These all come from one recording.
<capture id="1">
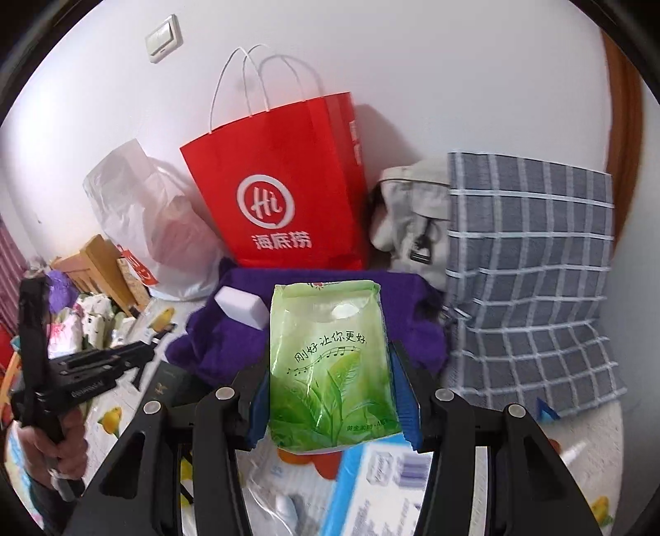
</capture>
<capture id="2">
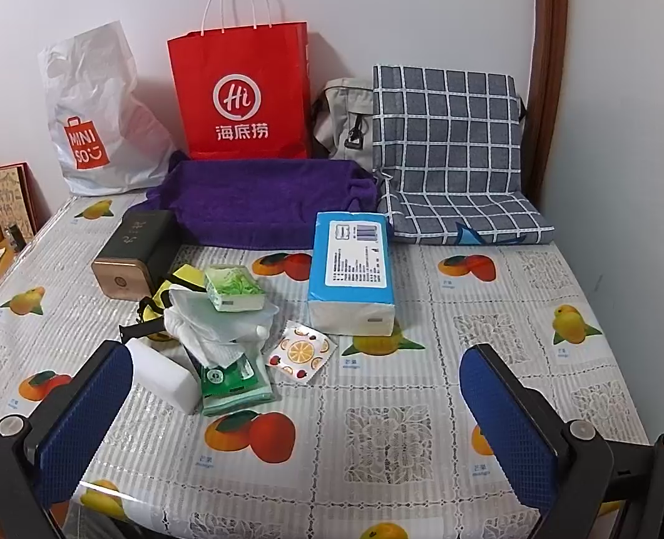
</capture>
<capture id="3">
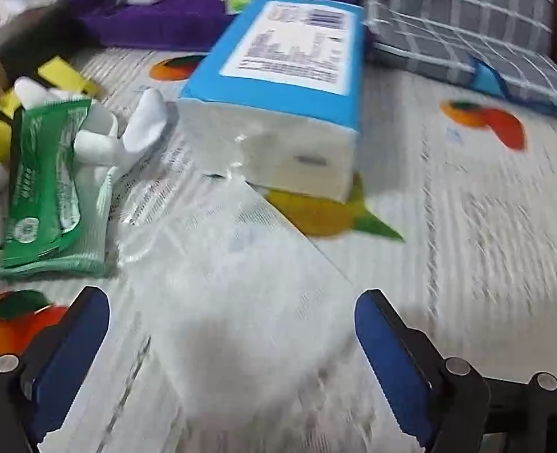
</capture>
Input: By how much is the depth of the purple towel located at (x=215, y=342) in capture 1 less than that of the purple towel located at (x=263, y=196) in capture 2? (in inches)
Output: 10.8 in
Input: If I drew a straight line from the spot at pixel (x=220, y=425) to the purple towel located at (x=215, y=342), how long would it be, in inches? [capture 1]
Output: 13.7 in
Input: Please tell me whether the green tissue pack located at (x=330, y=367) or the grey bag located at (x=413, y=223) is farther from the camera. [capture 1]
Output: the grey bag
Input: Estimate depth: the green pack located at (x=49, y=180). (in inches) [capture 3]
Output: 6.5 in
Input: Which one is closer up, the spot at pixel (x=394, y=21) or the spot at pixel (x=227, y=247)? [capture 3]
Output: the spot at pixel (x=227, y=247)
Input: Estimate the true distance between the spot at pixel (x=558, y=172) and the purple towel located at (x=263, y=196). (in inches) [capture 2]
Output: 23.9 in
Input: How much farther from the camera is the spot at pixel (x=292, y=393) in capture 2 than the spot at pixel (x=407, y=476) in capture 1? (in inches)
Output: 8.4 in
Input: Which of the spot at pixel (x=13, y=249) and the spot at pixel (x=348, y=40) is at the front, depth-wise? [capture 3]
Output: the spot at pixel (x=13, y=249)
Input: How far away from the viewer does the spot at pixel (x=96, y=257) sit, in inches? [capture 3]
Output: 6.2 in
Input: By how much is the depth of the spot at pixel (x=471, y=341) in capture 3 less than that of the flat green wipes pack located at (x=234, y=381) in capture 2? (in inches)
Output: 8.2 in
